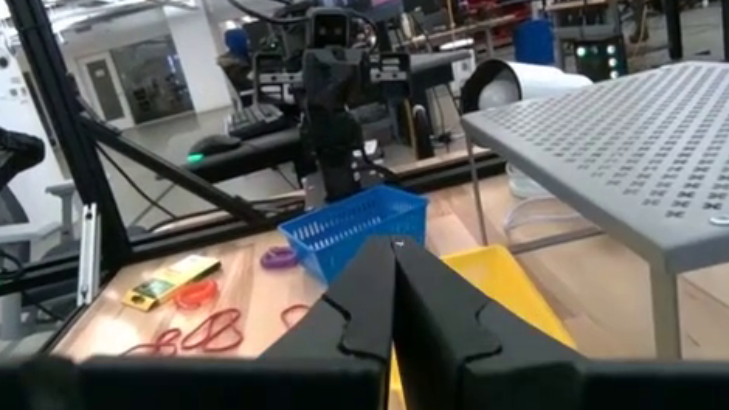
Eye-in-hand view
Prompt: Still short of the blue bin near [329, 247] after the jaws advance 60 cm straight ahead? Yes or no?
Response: No.

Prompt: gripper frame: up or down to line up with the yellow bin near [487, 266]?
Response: For pointing at the yellow bin near [487, 266], the required vertical shift in the end effector's frame is down.

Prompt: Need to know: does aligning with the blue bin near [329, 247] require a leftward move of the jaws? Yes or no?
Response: Yes.

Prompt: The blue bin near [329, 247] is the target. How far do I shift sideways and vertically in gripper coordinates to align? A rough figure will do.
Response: To line the gripper up with the blue bin near [329, 247] in its own frame, it should move 2 cm left and 20 cm down.

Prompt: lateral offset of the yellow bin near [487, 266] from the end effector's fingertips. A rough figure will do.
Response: 11 cm right to line up with the yellow bin near [487, 266].

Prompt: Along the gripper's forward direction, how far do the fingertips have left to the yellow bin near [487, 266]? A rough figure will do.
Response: 27 cm ahead.

